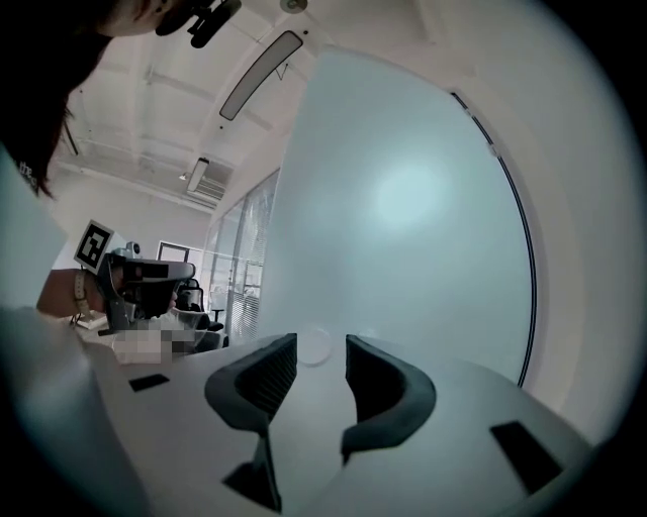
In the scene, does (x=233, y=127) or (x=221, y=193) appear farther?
(x=221, y=193)

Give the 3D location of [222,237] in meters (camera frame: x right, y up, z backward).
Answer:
(-1.726, 0.368, -2.367)

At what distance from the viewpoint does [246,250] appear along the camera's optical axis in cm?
162.0

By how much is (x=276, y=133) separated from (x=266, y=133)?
1.715 feet

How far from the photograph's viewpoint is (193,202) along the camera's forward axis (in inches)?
120.64

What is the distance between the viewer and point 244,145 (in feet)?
7.804

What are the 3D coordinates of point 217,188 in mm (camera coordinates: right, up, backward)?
(-2516, 1706, -3066)

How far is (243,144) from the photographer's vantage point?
7.722ft

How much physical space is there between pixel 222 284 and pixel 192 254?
253.5 centimetres

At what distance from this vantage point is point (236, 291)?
5.392ft

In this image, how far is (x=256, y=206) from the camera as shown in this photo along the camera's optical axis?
166.8cm

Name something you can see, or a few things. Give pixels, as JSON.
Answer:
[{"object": "door", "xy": [404, 201]}, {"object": "handle", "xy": [313, 347]}]

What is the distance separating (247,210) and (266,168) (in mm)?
609

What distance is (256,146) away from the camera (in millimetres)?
2370

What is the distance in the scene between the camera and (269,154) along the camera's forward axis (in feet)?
5.893

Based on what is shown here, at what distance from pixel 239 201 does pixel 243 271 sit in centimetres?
127.1
